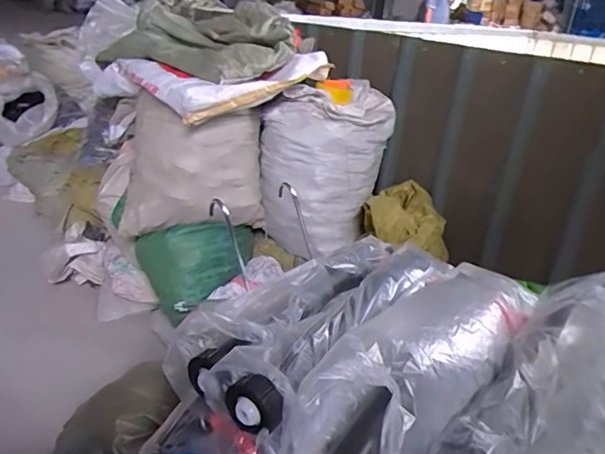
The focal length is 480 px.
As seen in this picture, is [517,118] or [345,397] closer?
[345,397]

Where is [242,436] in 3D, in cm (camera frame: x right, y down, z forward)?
(-6.9, 24.1, 55.7)

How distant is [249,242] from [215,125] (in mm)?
428

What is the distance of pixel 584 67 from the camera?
1.341 metres

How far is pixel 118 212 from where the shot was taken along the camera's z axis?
1631mm

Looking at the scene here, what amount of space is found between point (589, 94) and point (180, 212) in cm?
125.4

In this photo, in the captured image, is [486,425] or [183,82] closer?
[486,425]

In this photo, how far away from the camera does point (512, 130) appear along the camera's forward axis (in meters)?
1.527

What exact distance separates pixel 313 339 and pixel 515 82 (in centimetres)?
122.4

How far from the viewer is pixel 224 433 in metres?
0.613

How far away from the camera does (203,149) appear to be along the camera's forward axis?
152.6 cm

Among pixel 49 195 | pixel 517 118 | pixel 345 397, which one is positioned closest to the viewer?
pixel 345 397

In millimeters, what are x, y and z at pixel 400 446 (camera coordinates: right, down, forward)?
(105, 234, 516)

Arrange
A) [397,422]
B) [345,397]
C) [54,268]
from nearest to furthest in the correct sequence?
[397,422]
[345,397]
[54,268]

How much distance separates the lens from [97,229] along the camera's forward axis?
190.0 centimetres

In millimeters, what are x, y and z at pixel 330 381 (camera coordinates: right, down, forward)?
(31, 172, 540)

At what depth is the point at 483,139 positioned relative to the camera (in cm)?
159.6

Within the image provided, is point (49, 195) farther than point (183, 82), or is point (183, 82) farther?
point (49, 195)

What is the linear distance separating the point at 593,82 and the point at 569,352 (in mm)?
994

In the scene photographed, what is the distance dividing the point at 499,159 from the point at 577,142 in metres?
0.229

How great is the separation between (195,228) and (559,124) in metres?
1.158

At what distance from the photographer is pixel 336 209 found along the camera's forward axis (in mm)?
1631

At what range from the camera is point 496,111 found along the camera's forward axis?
1551 millimetres
